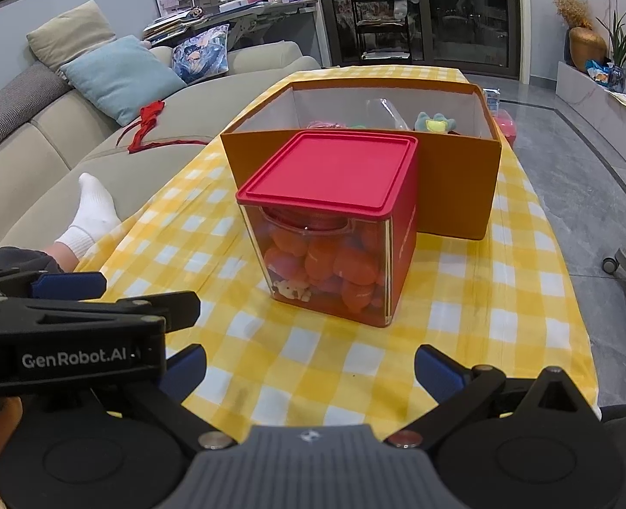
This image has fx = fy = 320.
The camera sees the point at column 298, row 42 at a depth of 7.5 ft.
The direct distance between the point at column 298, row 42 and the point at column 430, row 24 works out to 3.6 ft.
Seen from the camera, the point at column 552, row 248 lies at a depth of 0.9 ft.
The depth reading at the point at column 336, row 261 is 0.8 ft.
